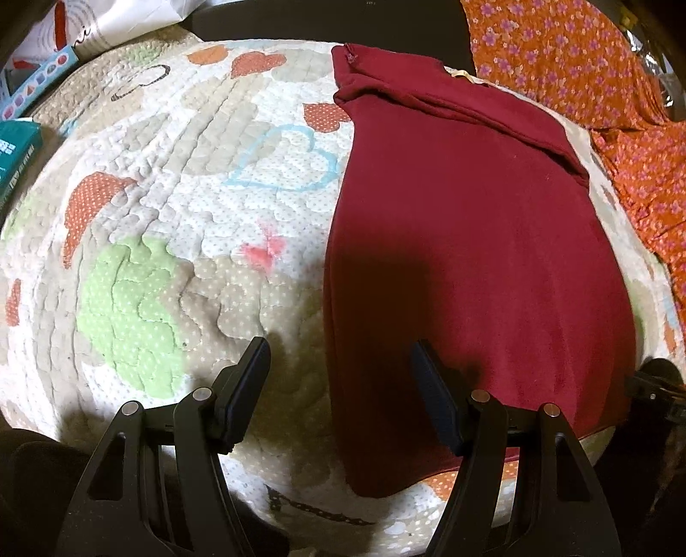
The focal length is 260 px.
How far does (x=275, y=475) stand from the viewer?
10.1cm

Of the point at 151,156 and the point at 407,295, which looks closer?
the point at 407,295

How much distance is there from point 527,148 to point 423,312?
28.2cm

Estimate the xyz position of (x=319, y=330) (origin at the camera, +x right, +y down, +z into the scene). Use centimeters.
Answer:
(-1.0, 2.6, 13.7)

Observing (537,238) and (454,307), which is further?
(537,238)

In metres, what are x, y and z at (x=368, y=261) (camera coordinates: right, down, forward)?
(0.016, -0.011, 0.146)

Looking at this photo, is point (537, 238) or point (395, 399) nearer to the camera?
point (395, 399)

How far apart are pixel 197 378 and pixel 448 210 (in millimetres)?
189

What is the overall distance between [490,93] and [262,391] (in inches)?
17.01

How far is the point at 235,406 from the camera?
7.0cm

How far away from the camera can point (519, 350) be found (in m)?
0.134

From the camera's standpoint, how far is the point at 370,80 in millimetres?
216

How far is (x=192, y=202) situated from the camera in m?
0.165

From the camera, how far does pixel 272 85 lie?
0.818ft

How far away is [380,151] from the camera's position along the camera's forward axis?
0.634 ft

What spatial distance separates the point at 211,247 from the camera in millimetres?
148

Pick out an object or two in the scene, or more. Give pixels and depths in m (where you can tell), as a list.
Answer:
- orange floral cloth [600,85]
- teal box [13,158]
- dark panel [325,21]
- dark red garment [471,240]: 0.165 m
- quilted heart-pattern mat [179,223]: 0.153 m

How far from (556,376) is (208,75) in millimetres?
497
